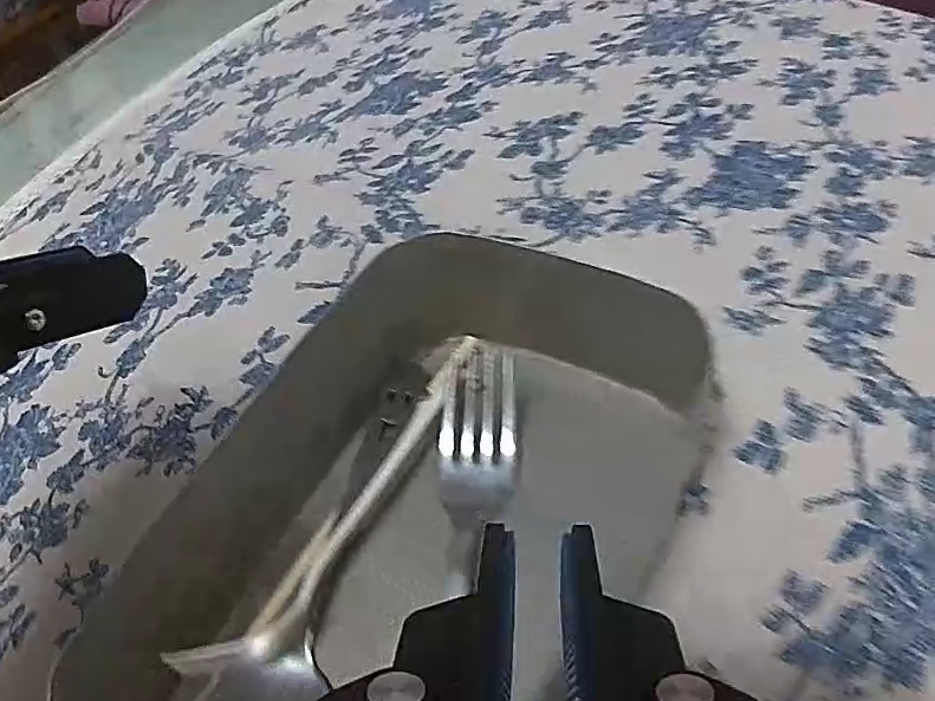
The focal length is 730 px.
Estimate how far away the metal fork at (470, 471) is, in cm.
25.3
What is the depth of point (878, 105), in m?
0.370
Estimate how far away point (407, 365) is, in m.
0.277
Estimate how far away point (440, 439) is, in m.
0.255
